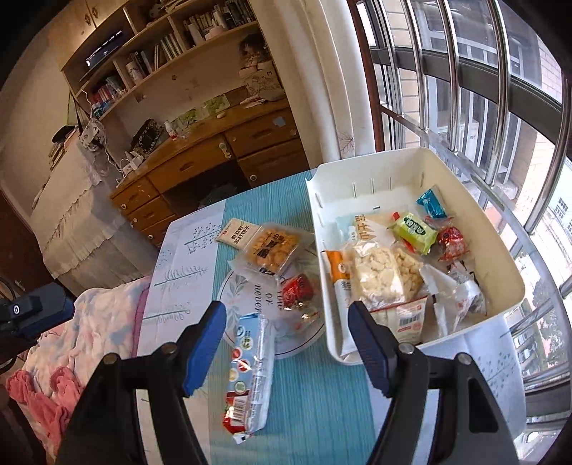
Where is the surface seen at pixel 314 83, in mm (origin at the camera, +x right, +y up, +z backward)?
(56, 337, -358)

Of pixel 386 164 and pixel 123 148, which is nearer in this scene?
pixel 386 164

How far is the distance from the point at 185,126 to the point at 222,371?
1550 millimetres

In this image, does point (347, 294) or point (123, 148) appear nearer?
point (347, 294)

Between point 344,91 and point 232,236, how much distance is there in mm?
383

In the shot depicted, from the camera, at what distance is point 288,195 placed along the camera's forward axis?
1.589ft

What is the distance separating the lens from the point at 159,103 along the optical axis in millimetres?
1074

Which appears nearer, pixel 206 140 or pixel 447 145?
pixel 447 145

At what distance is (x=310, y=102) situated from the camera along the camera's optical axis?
40.1 cm

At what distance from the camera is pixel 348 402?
0.693 ft

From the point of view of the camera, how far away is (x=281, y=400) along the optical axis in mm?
237

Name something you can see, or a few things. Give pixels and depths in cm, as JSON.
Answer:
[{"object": "white bin", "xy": [464, 200], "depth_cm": 24.1}, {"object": "tabletop", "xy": [321, 386], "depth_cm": 23.5}, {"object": "small red sweet", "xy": [451, 243], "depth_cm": 24.0}, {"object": "beige packet", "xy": [237, 230], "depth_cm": 44.3}, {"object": "green packet", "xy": [414, 229], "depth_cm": 27.1}, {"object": "blue packet", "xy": [431, 204], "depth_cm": 31.0}]

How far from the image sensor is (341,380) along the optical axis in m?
0.233

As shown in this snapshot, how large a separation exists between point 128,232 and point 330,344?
1.544 metres

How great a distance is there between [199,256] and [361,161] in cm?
38.5

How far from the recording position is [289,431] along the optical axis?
20.6 cm

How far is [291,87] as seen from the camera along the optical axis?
0.409 metres

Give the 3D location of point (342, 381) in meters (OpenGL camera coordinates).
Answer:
(0.070, -0.170, -0.231)
